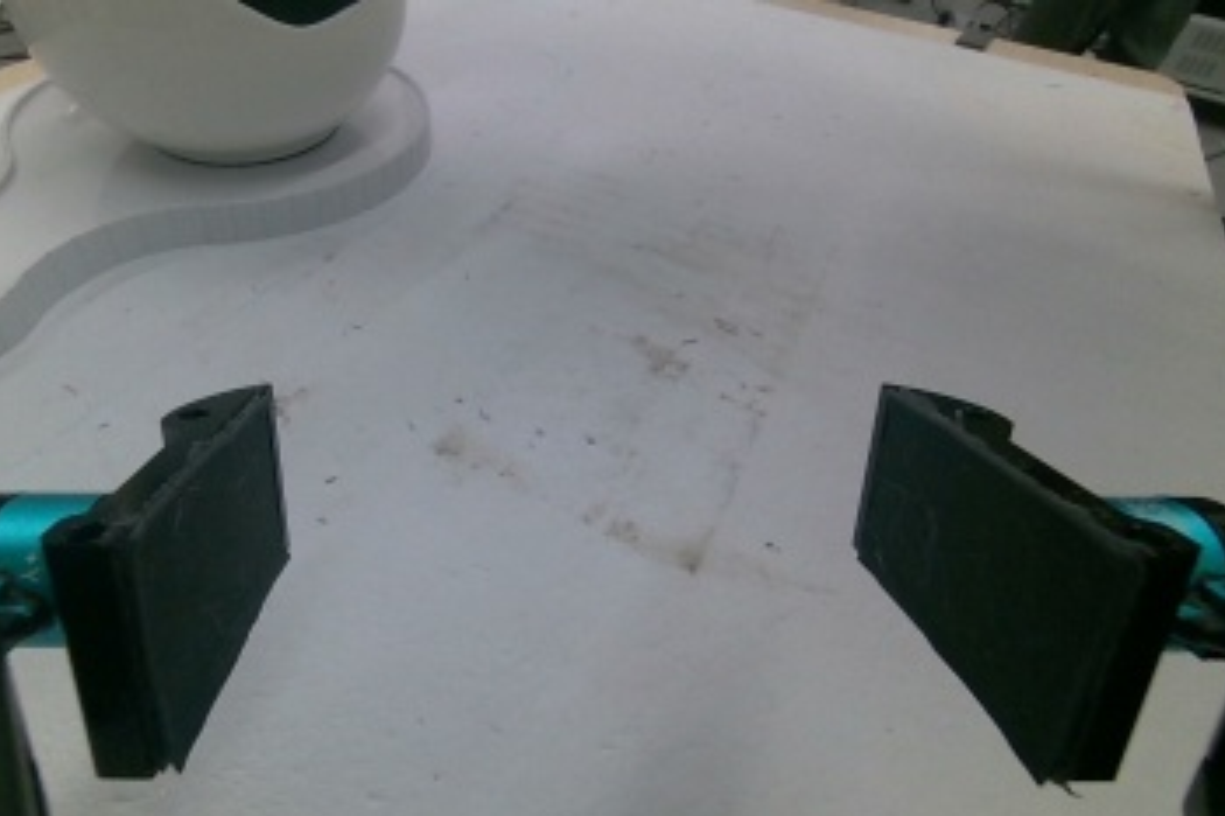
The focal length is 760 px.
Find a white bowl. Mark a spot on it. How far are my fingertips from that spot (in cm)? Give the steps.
Where the fingertips would meet: at (569, 470), depth ≈ 11.4 cm
White bowl: at (229, 85), depth ≈ 24.3 cm
Ahead = object depth - fingertip depth = 24.3 - 11.4 = 12.9 cm
Right of the fingertips ≈ -9.8 cm
Down from the fingertips ≈ -11.5 cm
Distance = √(ahead² + right² + down²) = √(12.9² + (-9.8)² + (-11.5)²) = 19.9 cm
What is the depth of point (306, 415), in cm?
21.1
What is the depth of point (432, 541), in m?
0.183
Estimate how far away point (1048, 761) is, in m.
0.073
